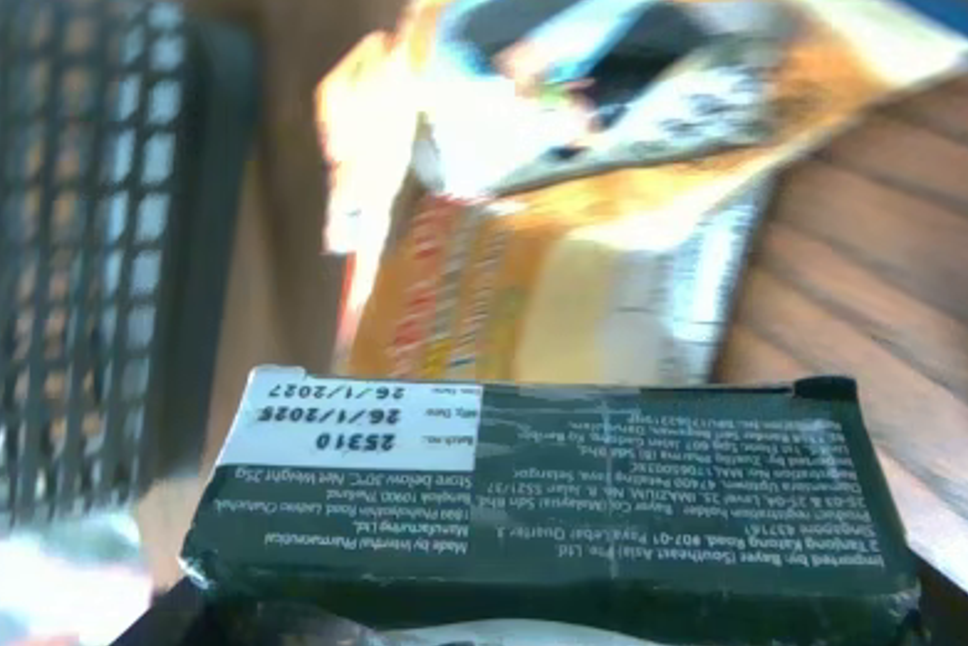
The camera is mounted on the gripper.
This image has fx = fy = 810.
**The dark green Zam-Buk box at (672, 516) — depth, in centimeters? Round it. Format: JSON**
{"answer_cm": 7}

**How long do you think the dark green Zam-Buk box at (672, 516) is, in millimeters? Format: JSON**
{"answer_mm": 63}

